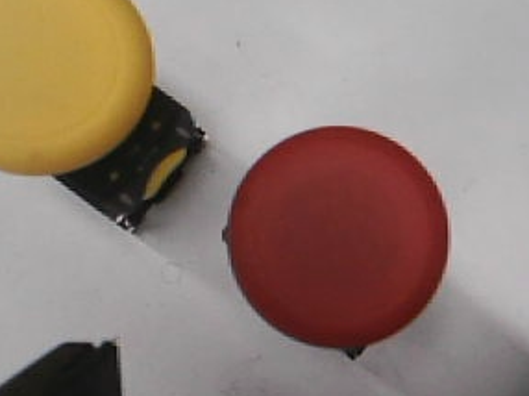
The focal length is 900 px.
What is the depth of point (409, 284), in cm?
15.5
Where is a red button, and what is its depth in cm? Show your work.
Pixel: (337, 215)
Edges: (289, 138), (387, 335)
Size in pixels = √((387 - 289)² + (335 - 138)²) = 220 px
Physical size ≈ 3.8 cm
Depth = focal length · physical size / size in pixels = 900 · 3.8 / 220 = 15.5 cm
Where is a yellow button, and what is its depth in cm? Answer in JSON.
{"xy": [37, 61], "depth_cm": 15.6}
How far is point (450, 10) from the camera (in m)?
0.245
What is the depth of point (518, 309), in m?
0.231
